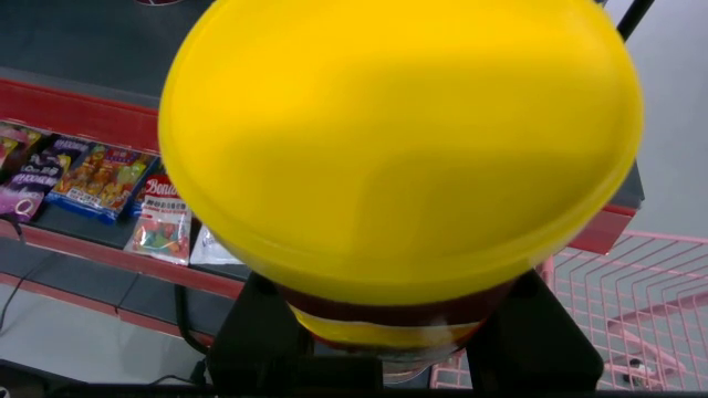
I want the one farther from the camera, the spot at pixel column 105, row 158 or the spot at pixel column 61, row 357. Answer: spot at pixel column 61, row 357
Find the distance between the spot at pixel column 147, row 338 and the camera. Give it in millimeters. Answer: 1030
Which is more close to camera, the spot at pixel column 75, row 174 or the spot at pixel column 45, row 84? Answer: spot at pixel column 45, row 84
